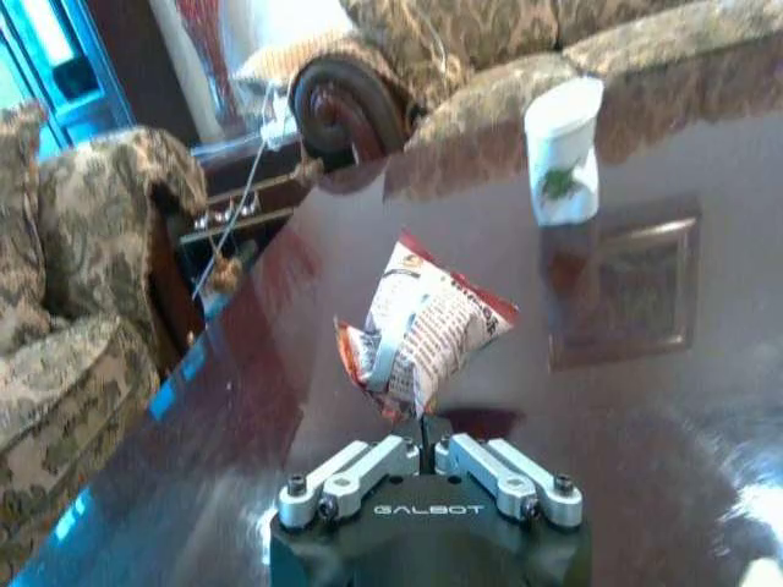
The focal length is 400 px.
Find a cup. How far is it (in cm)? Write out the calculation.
Location: (560, 116)
Edges: (527, 150), (593, 152)
Span in pixels = √((593 - 527)² + (152 - 150)²) = 66 px
True span ≈ 5.3 cm
Distance from the camera = focal length · true span / span in pixels = 400 · 5.3 / 66 = 32.1 cm
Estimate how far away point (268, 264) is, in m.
0.522
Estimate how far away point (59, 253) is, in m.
0.801
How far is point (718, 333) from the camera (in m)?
0.224
